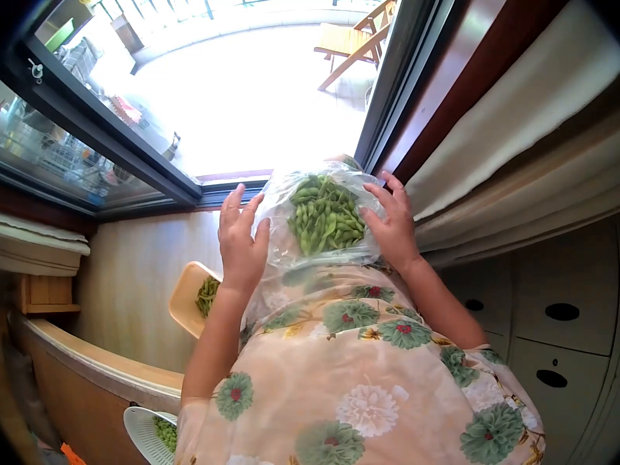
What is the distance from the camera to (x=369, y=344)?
0.223 metres

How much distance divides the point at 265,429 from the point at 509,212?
0.436 meters

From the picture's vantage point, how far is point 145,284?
2.980 ft

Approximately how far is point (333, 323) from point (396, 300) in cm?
11.4

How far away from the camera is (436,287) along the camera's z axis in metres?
0.310

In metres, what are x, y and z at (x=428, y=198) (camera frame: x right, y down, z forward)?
(0.257, -0.078, 0.472)

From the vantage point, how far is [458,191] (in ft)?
1.174

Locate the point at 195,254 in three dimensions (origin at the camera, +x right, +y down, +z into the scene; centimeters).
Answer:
(-50.2, 9.2, 95.7)

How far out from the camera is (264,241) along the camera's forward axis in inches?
13.76

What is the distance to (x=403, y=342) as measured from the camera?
0.215 metres

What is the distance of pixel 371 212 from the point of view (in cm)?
37.1

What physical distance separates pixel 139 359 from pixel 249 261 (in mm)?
1073

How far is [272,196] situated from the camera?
43.1cm

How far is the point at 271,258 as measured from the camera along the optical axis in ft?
1.261

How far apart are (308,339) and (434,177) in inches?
14.67

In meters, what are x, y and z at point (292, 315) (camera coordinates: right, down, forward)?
(-0.024, 0.111, 0.304)

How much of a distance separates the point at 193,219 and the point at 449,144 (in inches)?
39.66

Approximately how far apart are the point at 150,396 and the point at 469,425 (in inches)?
25.08
